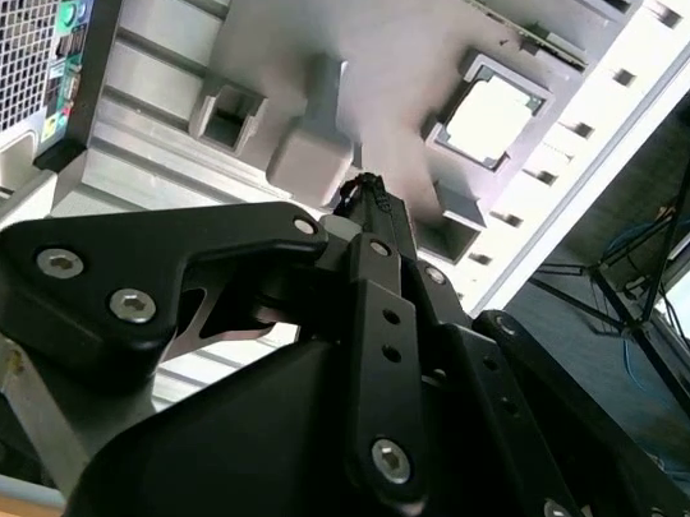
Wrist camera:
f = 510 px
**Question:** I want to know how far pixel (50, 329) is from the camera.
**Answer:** It's about 3 inches away.

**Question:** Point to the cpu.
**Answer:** (493, 118)

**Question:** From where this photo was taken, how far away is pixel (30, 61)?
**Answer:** 10 inches.

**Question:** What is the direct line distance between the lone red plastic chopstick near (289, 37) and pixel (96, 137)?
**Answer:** I can't see the lone red plastic chopstick here.

